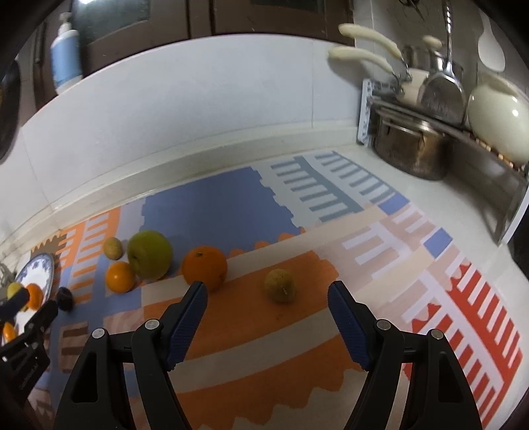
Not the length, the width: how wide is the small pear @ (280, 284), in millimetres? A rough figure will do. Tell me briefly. 25 mm, roughly.
